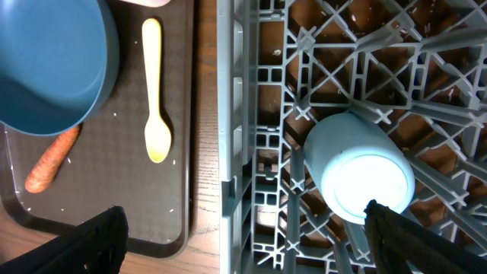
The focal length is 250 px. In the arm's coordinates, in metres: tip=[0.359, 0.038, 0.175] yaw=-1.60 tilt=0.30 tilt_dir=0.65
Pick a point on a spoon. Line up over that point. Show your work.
Spoon: pixel (157, 133)
Going straight down, the gripper lands at: (272, 137)
Gap right in the picture ~ -0.135 m
Gap up in the picture ~ -0.003 m
Picture right, in the arm's axes = (cos(yaw), sin(yaw)) = (cos(-1.60), sin(-1.60)) = (-0.029, -1.000)
Picture up, in the arm's axes = (-sin(yaw), cos(yaw)) = (1.000, -0.029)
Move = gap right * picture right + gap up * picture up = -0.135 * (-0.029, -1.000) + (-0.003) * (1.000, -0.029) = (0.001, 0.135) m
New position = tip + move = (0.359, 0.038) + (0.001, 0.135) = (0.360, 0.173) m
Distance to move = sqrt(0.001**2 + 0.135**2) = 0.135 m
Already lined up (within 0.02 m)? 0.135 >= 0.02, so no
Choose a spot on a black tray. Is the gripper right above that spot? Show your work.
Black tray: pixel (109, 175)
Going straight down, the gripper lands at: (272, 137)
Gap right in the picture ~ -0.215 m
Gap up in the picture ~ -0.064 m
Picture right, in the arm's axes = (cos(yaw), sin(yaw)) = (cos(-1.60), sin(-1.60)) = (-0.029, -1.000)
Picture up, in the arm's axes = (-sin(yaw), cos(yaw)) = (1.000, -0.029)
Move = gap right * picture right + gap up * picture up = -0.215 * (-0.029, -1.000) + (-0.064) * (1.000, -0.029) = (-0.058, 0.217) m
New position = tip + move = (0.359, 0.038) + (-0.058, 0.217) = (0.301, 0.255) m
Distance to move = sqrt((-0.058)**2 + 0.217**2) = 0.225 m
Lined up (within 0.02 m)? 0.225 >= 0.02, so no
